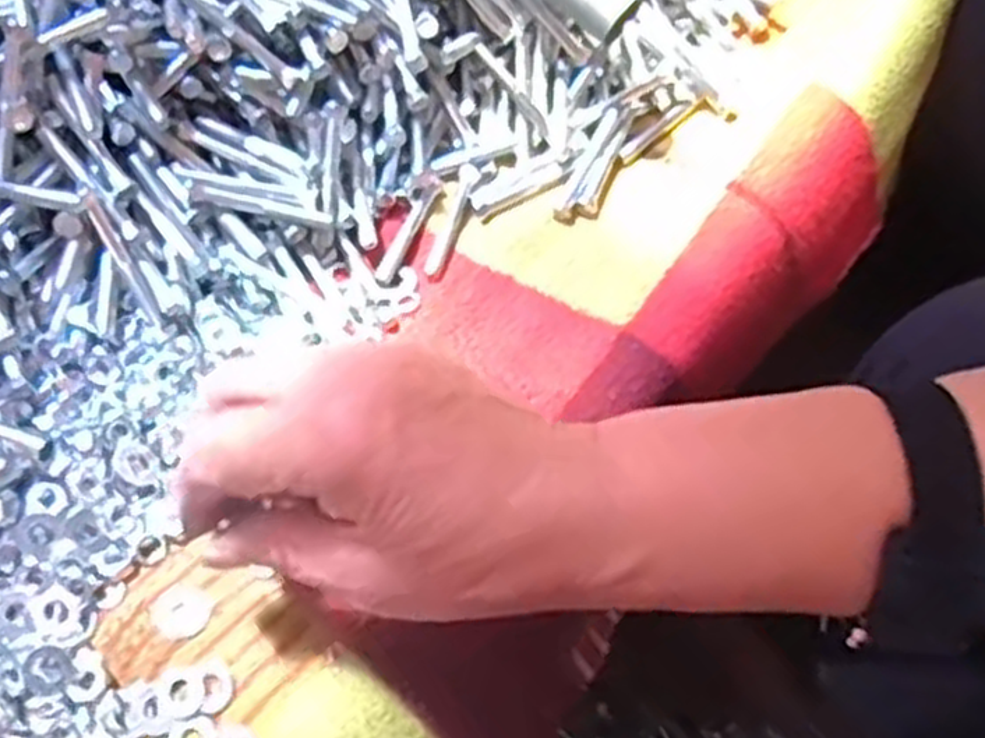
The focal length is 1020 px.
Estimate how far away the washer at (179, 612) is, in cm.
36.1
